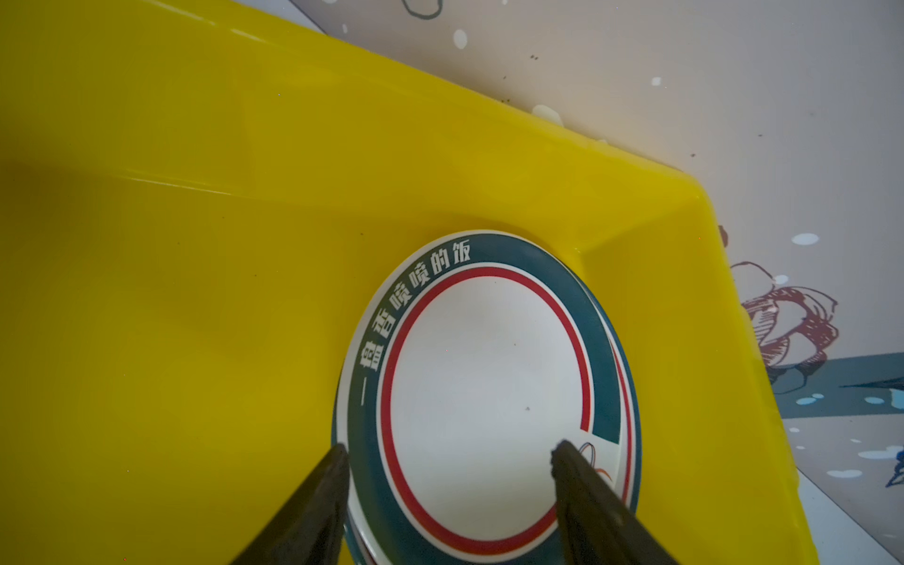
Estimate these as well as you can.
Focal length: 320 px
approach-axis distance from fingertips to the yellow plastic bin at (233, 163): 9.1 cm.
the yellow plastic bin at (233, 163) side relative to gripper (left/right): Left.
